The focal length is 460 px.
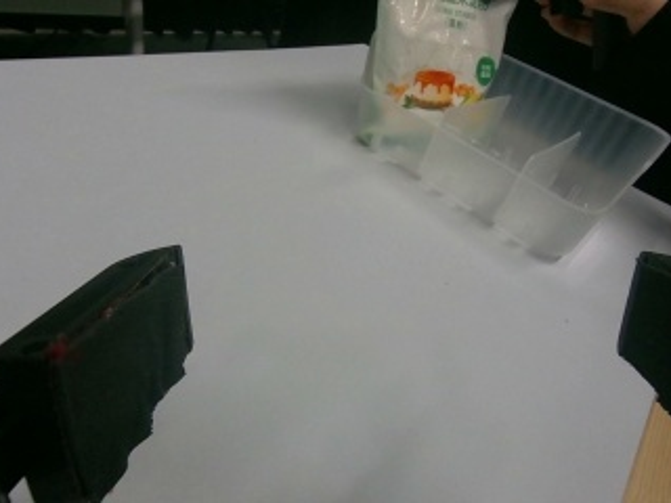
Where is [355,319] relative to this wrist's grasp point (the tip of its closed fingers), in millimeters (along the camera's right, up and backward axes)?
(-5, -29, -133)

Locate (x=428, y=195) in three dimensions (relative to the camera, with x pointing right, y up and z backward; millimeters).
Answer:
(77, 46, -370)

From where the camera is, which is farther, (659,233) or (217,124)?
(659,233)

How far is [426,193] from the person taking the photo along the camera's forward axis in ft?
1.217

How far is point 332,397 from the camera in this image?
206mm

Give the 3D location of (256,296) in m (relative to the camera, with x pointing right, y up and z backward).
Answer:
(-0.041, -0.024, -0.243)

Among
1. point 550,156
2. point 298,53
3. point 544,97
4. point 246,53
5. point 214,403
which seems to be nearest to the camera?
point 214,403

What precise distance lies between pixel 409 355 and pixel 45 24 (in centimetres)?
214.2

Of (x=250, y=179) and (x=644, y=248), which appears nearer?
(x=250, y=179)

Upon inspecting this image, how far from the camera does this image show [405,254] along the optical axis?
0.301m

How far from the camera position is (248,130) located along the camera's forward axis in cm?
38.3

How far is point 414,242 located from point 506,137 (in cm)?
20.3

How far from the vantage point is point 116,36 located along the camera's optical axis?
1.973 m

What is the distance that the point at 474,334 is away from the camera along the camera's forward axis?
258 millimetres

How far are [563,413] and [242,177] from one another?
250 mm

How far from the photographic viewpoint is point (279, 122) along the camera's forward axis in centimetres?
40.8

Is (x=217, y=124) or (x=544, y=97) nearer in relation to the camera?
(x=217, y=124)

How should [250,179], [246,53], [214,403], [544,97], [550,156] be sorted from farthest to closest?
[246,53] → [544,97] → [550,156] → [250,179] → [214,403]

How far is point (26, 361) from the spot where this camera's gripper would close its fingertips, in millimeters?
78

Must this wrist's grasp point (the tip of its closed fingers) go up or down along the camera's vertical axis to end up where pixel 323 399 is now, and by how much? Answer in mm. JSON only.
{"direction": "down", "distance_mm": 59}

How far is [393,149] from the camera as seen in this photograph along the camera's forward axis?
38.8 centimetres

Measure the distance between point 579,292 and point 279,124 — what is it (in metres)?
0.278

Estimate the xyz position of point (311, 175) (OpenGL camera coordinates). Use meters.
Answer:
(-0.018, 0.059, -0.352)

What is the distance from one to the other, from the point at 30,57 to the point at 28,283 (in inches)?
76.25

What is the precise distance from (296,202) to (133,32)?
5.412 ft

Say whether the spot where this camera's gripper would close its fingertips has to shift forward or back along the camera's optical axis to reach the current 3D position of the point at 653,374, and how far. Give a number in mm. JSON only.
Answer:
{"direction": "back", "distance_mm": 35}

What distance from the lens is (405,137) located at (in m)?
0.373
